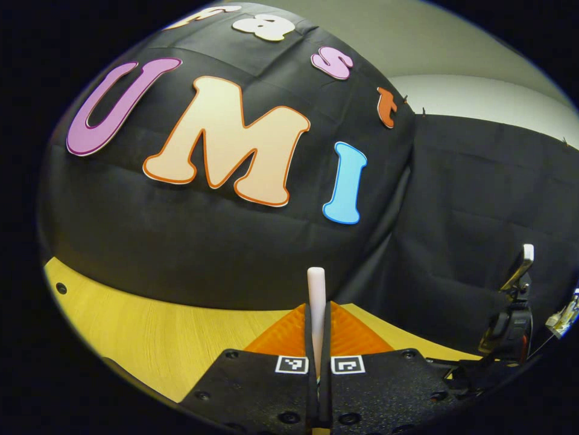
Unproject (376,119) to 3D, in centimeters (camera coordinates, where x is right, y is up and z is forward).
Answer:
(35.2, 48.1, 66.5)

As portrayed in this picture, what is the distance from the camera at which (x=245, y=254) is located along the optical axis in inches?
20.59

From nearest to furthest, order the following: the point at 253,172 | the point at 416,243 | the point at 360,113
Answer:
the point at 253,172 < the point at 360,113 < the point at 416,243

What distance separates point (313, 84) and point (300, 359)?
70.9 centimetres

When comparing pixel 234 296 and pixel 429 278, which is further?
pixel 429 278

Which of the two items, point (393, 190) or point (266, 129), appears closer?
point (266, 129)

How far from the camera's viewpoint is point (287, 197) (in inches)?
21.69

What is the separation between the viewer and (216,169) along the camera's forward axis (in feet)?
1.396

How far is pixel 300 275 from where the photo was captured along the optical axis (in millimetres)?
639

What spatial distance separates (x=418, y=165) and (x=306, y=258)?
78.0cm

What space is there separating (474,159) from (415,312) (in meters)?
0.914

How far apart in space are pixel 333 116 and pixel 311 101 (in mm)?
102

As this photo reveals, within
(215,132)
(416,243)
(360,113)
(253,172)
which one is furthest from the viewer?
(416,243)

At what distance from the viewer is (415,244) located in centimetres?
73.6

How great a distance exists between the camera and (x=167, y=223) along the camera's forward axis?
400mm

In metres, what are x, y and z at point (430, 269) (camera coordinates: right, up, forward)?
(0.613, -0.266, 0.657)

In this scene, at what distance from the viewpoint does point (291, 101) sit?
47.3 cm

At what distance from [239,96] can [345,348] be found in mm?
556

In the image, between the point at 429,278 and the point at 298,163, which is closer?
the point at 298,163

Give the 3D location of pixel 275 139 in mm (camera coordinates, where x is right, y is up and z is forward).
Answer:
(-45, 238, 482)

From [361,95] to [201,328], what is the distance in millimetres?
1069

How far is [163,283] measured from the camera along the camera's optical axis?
0.419m

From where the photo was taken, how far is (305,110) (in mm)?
504
